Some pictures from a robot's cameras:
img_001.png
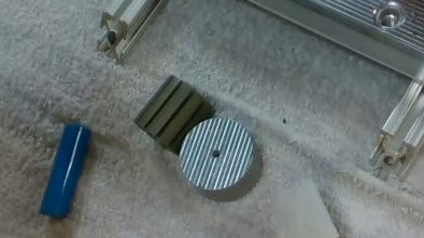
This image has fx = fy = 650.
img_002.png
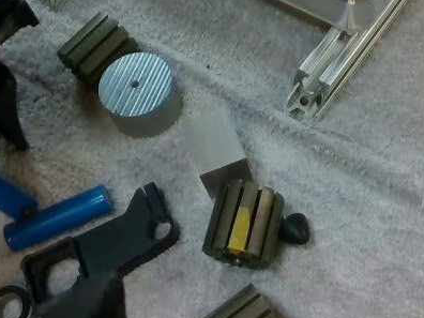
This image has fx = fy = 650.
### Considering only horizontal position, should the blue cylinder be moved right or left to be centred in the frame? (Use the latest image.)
right

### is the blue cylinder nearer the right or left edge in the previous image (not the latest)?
left

